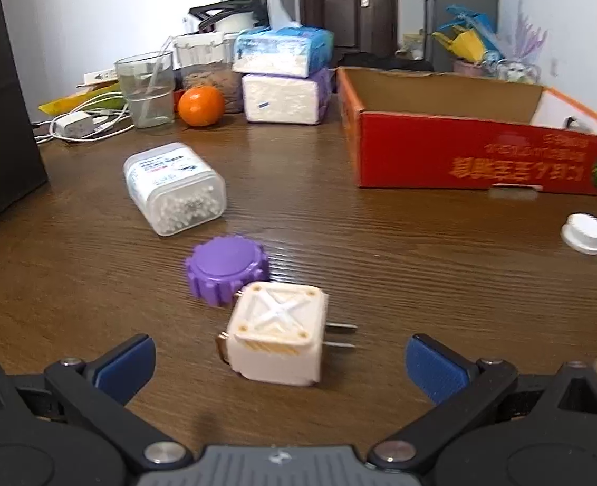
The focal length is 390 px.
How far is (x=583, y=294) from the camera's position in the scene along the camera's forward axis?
22.5 centimetres

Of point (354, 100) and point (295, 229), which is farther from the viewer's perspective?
point (354, 100)

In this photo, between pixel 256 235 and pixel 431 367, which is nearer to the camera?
pixel 431 367

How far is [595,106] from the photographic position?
1135 millimetres

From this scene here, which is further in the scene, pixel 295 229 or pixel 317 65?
pixel 317 65

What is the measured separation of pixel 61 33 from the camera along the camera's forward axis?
8.564ft

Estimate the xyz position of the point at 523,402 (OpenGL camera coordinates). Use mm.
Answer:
(57, -40, -82)

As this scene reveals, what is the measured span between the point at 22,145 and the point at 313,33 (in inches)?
15.76

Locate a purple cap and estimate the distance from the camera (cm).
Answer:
(226, 269), 23.4 cm

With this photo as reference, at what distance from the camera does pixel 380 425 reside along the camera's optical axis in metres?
0.17

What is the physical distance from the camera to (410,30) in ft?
13.05

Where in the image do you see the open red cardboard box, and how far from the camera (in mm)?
[484, 152], 323 mm

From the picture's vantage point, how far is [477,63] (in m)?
2.10

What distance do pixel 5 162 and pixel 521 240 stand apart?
1.683ft

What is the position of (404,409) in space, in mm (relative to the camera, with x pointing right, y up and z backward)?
(51, -79, -172)

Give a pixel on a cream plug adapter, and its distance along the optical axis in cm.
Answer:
(276, 340), 17.1 cm

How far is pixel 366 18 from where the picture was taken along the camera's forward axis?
158.71 inches

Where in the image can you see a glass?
[147, 89]

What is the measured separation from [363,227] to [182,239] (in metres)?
0.14

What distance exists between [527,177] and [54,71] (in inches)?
149.75

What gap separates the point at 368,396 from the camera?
0.18 m
